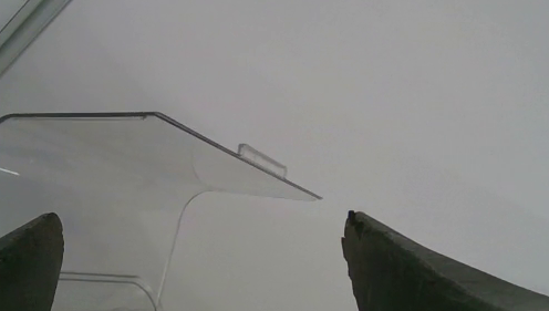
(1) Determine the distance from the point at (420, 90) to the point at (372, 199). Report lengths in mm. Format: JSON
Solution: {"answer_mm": 156}
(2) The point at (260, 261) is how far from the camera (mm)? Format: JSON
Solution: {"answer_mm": 692}
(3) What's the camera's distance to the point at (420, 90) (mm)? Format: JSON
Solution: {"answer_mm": 608}
